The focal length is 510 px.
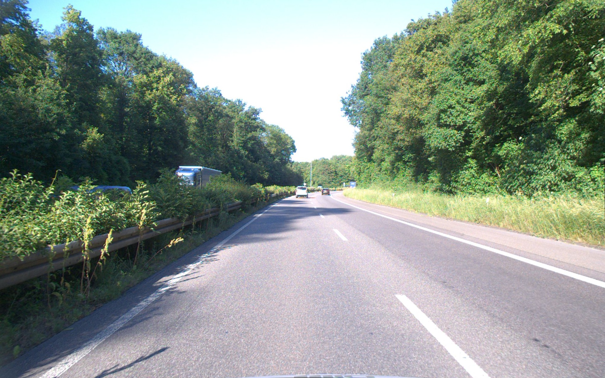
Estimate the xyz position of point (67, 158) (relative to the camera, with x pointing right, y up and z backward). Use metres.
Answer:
(-18.68, 2.01, -39.62)

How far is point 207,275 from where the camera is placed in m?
8.98

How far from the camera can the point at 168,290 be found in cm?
764

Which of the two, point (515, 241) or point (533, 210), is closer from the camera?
point (515, 241)

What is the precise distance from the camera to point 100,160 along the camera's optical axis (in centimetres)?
5001

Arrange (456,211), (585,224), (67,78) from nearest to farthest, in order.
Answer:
(585,224), (456,211), (67,78)

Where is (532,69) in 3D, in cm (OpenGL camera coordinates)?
(937, 463, -2115)

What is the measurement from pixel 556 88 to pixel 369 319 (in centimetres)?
1692

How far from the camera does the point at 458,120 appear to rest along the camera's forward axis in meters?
30.9

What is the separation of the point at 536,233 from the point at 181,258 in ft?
40.2

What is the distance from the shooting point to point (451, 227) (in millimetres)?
20632

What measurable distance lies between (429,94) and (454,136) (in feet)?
20.2

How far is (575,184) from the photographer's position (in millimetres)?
21526

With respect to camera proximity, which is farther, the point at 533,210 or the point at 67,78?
the point at 67,78

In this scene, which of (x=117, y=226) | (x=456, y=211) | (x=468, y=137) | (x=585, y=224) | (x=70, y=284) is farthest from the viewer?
(x=468, y=137)

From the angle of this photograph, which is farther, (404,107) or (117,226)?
(404,107)

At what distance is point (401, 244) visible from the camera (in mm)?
14023

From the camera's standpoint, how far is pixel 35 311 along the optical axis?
6.49 m

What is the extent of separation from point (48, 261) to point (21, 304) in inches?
23.1

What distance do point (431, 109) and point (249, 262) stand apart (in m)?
23.7

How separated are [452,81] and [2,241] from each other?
30.4 meters

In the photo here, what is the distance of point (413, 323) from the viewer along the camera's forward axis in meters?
5.89

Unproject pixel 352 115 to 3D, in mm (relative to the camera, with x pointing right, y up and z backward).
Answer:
(6922, 10457, -78855)
